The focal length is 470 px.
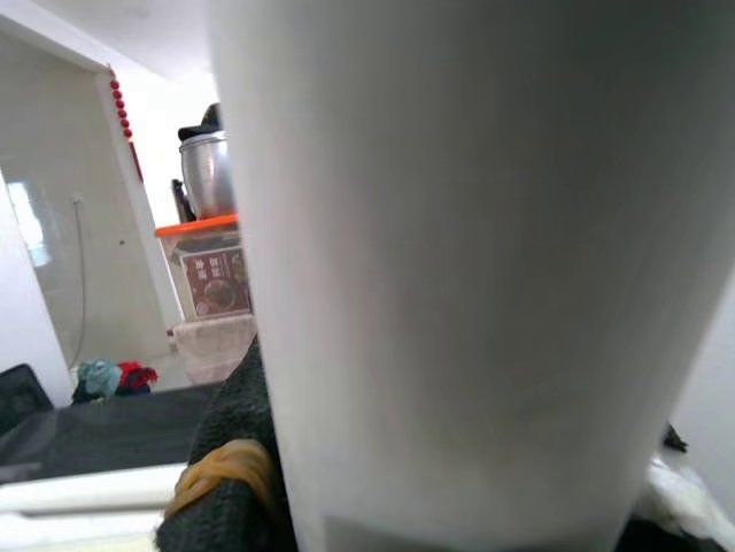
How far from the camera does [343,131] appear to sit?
0.141 ft

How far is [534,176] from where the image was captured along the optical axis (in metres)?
0.041

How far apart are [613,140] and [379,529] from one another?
0.054 m

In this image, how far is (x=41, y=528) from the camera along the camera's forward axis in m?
0.405

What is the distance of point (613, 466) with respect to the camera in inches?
2.28

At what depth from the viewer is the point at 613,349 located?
49 mm

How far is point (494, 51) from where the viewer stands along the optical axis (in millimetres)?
38

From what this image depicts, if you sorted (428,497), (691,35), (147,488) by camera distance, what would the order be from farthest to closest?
(147,488) > (428,497) > (691,35)

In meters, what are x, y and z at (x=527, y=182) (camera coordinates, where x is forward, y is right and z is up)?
(0.042, 0.014, 0.008)

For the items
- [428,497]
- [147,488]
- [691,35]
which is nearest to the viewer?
[691,35]

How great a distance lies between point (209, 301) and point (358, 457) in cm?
124.6

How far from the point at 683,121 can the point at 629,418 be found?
34 millimetres

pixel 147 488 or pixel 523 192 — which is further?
pixel 147 488

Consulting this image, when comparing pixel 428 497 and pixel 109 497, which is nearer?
pixel 428 497

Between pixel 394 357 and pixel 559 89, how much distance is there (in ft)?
0.099

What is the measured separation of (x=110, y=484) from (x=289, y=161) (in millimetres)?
491

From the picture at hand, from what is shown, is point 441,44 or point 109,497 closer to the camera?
point 441,44

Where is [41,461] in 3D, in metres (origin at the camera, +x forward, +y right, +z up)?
(0.621, -0.439, -0.254)

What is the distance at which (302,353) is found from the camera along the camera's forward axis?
0.181 feet

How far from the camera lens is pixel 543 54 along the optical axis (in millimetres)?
38

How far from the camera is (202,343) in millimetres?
1208

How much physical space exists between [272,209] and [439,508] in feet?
0.139

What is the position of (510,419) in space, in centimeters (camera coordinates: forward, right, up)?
(5.3, 1.6, -1.7)
